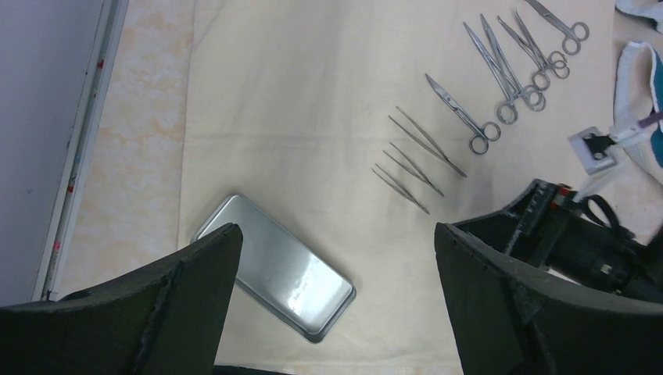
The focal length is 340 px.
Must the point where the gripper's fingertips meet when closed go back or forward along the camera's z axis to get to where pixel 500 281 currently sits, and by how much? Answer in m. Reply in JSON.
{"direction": "back", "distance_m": 0.061}

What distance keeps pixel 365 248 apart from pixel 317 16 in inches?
12.46

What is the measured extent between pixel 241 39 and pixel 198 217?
237 millimetres

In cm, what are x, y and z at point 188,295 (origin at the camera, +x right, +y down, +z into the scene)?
(-4.3, 3.1, 9.8)

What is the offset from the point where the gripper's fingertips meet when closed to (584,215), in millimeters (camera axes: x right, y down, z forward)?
(234, 7, 167)

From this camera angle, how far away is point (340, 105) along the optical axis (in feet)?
1.478

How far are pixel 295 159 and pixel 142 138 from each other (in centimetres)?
19.5

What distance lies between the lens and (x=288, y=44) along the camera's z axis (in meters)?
0.446

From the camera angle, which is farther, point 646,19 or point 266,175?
point 646,19

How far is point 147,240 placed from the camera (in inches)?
16.55

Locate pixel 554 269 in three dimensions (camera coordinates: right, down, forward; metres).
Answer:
(0.201, 0.075, 0.309)

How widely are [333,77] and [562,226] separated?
0.314 metres

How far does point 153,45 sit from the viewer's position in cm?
43.1

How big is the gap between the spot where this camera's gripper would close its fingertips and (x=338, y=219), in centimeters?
29.5

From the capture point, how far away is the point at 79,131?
0.420 m

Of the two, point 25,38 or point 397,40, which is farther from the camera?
point 397,40

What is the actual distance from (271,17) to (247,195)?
0.238 meters

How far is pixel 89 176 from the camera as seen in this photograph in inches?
16.44

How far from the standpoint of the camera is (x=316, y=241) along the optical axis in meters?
0.439

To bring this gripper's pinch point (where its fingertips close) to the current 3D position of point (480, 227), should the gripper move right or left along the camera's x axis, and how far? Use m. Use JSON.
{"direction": "right", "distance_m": 0.142}

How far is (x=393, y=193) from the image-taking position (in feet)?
1.490

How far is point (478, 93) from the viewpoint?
18.74 inches

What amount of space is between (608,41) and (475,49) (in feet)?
0.699

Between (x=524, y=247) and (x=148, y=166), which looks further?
(x=148, y=166)

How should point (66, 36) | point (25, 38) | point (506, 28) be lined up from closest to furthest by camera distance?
point (25, 38) → point (66, 36) → point (506, 28)

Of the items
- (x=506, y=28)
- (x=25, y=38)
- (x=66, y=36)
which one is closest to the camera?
(x=25, y=38)

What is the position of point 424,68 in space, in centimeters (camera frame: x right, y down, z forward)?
(12.2, -16.6, 46.8)
